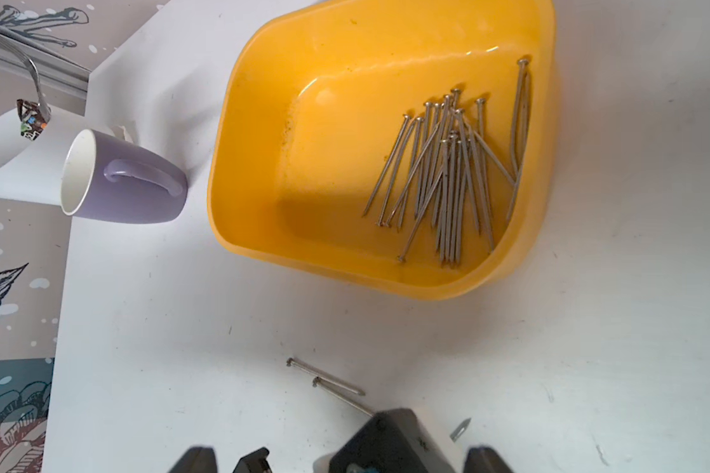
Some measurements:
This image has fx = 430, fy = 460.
Input: Would you say the lilac mug is wider than 6 inches?
Output: No.
Input: From end to end, how long is the lilac mug in inches?
Output: 4.9
